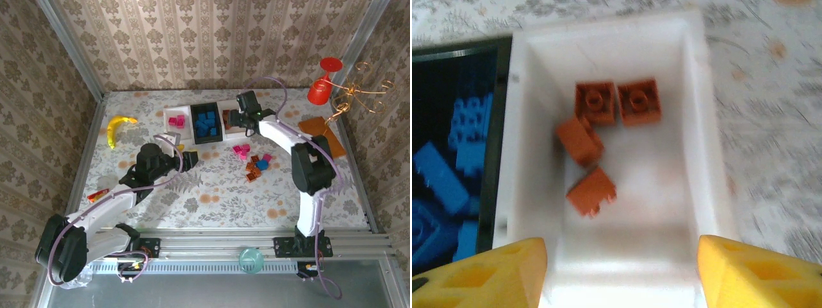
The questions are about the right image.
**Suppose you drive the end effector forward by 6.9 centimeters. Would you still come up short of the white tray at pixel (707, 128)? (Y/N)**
N

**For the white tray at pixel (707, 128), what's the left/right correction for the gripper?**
Something like 5 centimeters right.

